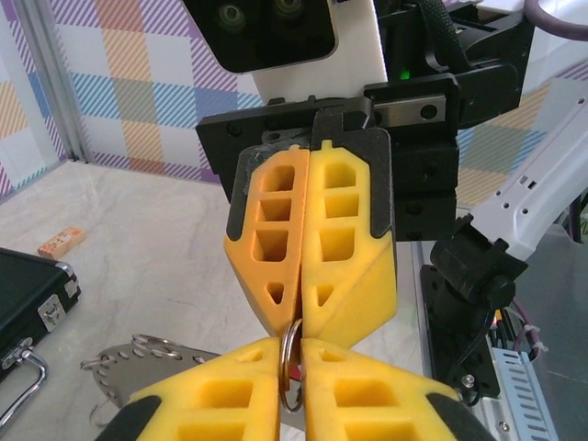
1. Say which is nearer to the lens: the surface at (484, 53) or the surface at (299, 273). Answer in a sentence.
The closer one is the surface at (299, 273).
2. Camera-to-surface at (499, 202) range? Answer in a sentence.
I'd say 37.5 centimeters.
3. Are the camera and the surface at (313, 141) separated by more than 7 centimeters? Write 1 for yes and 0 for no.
1
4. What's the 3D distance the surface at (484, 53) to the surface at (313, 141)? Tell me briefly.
Estimated: 14.0 centimeters.
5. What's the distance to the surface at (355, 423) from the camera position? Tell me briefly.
Depth: 5.8 centimeters.
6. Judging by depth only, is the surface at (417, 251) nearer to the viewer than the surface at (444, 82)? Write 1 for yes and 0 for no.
0
